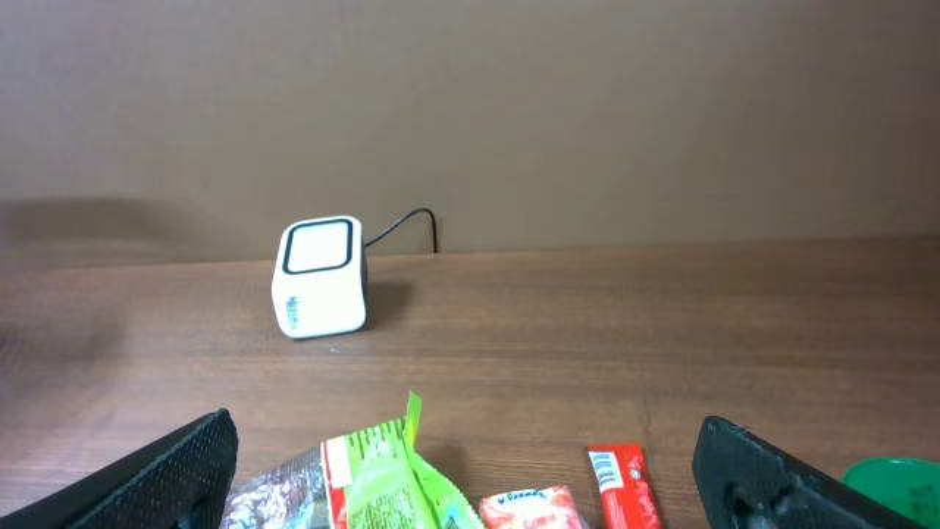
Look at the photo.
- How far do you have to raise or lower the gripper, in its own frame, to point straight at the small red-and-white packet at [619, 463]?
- I'd say 17.1 cm down.
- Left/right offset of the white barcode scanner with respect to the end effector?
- 14.8 cm left, roughly.
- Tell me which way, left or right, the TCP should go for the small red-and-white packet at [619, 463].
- Going by the photo, right.
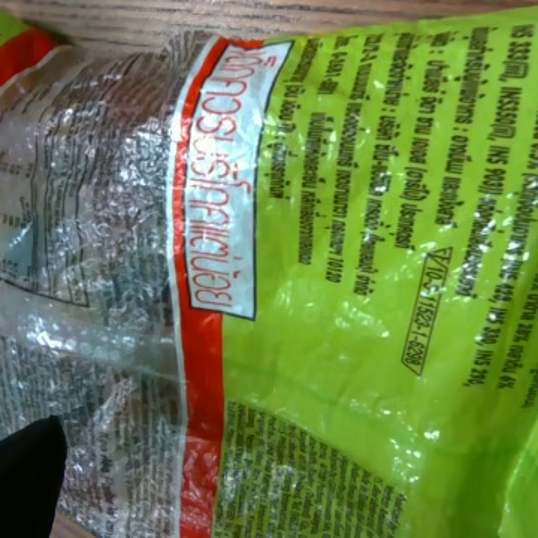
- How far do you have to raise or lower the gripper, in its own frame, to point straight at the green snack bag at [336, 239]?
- I'd say 4.4 cm up.
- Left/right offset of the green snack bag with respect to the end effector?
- 1.0 cm right, roughly.
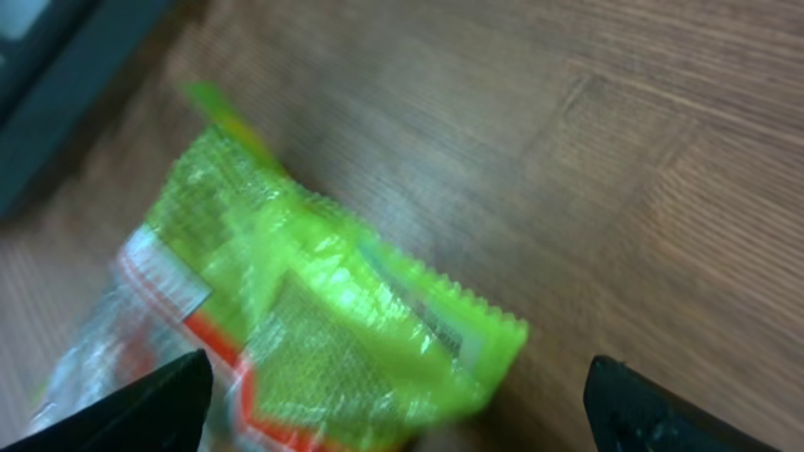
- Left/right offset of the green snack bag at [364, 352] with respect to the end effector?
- 0.9 cm left, roughly.
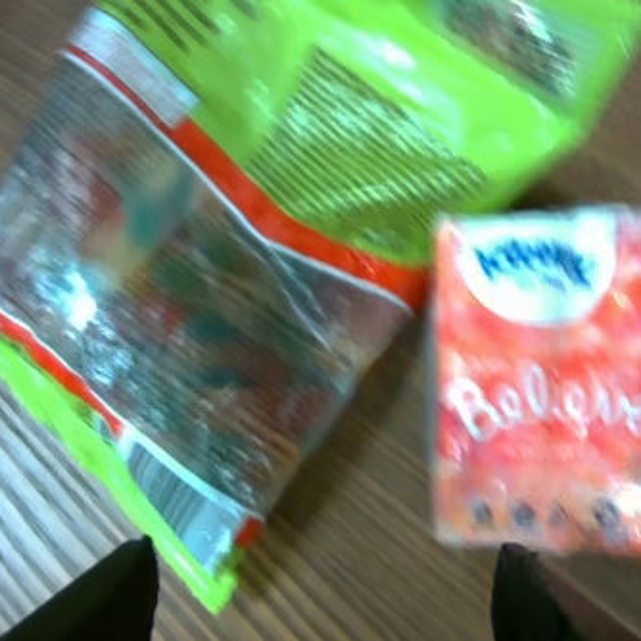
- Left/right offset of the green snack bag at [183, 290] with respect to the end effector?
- 3.6 cm left, roughly.
